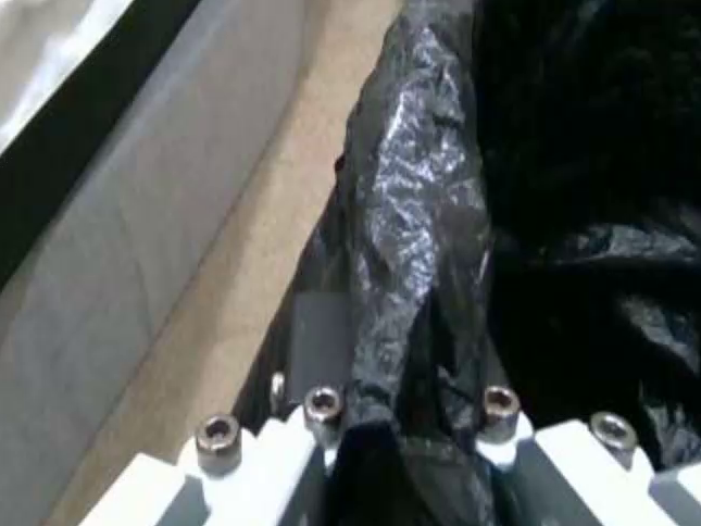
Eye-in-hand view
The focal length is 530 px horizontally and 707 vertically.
depth from camera for the surface at (x=333, y=89)
1: 32.1 inches
2: 16.5 inches
-> 1
Is the surface at (x=286, y=166) located more distant from the camera compared to the surface at (x=671, y=304)?
1: No
2: Yes
-> 2
What's the 3D distance the surface at (x=268, y=39) to the surface at (x=241, y=326)?
1: 12.5 inches
2: 42.0 inches
3: 6.8 inches
4: 22.9 inches
-> 1
Is it the surface at (x=241, y=326) or the surface at (x=268, y=39) that's farther from the camera?
1: the surface at (x=268, y=39)
2: the surface at (x=241, y=326)
-> 1
